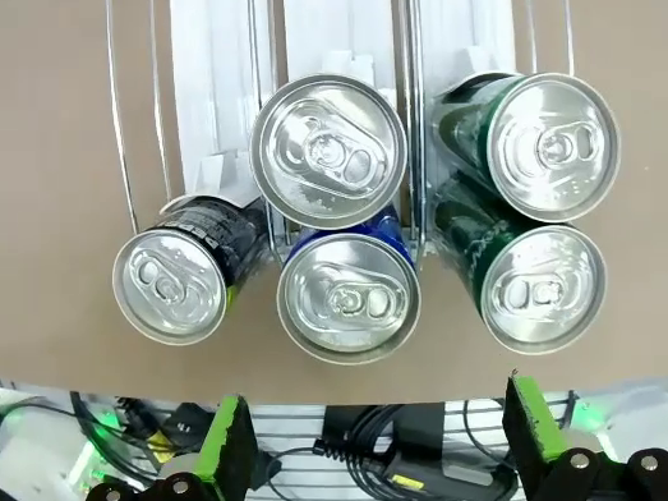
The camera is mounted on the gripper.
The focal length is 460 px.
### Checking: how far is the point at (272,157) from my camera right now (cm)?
About 14.7cm

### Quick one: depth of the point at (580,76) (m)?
About 0.260m

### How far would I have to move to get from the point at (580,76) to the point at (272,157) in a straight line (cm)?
About 23.0cm

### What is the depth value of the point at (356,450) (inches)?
About 19.7in

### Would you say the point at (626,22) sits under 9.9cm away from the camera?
No

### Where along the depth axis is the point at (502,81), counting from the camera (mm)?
About 169mm

